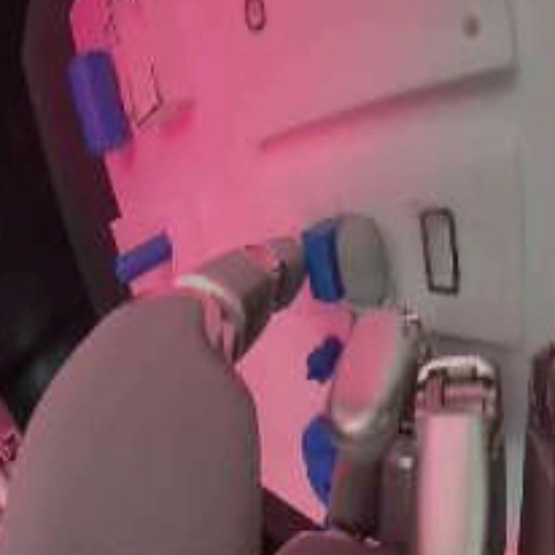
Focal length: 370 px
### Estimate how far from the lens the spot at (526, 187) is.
8.7 cm

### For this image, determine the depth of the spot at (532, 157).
8.4 cm

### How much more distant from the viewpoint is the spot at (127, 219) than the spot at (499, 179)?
21.5 cm

